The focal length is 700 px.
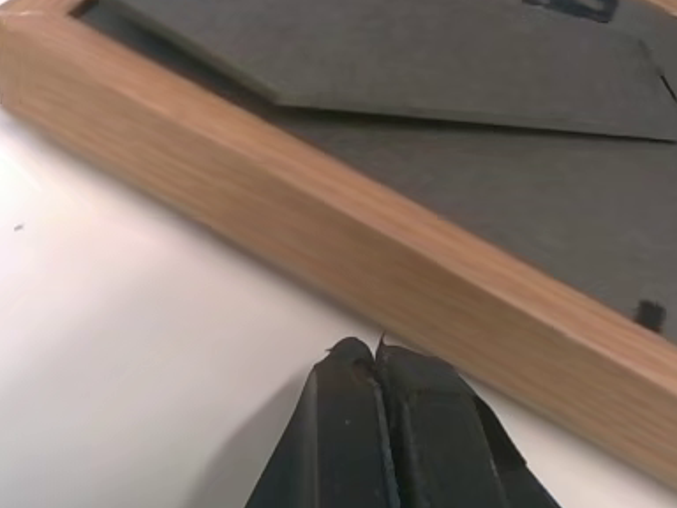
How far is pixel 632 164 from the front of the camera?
0.14 meters

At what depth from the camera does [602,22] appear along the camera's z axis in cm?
16.4

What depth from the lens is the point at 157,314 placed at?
11.0cm

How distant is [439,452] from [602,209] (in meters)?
0.07

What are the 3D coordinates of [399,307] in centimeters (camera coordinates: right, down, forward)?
(1.0, 0.9, 11.1)

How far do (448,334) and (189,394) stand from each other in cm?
4.1

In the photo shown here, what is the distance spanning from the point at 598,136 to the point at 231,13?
0.239ft

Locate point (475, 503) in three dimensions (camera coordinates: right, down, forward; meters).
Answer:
(0.012, 0.022, 0.061)

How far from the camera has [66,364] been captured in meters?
0.10

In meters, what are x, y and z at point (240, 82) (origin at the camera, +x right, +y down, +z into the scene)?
(-0.016, -0.027, 0.112)

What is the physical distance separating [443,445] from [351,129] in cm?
6.5

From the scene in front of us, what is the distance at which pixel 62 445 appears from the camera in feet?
0.32

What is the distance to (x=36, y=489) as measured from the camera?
0.306 ft

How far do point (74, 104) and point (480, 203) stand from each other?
0.07 metres

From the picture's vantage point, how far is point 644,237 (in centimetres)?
12.2

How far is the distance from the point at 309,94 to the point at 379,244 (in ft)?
0.09

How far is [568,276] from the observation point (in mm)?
108

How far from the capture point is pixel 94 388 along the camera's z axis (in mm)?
102
